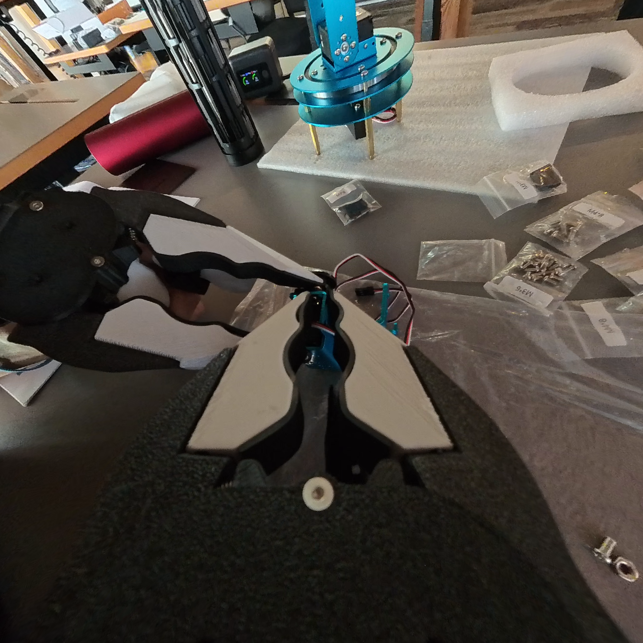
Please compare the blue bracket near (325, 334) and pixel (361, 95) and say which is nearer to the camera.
the blue bracket near (325, 334)
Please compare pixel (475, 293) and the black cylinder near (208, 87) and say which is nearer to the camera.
pixel (475, 293)
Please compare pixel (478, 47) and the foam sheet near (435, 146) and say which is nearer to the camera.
the foam sheet near (435, 146)
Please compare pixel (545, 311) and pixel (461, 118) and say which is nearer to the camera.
pixel (545, 311)
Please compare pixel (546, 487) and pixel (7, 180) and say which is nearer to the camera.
pixel (546, 487)
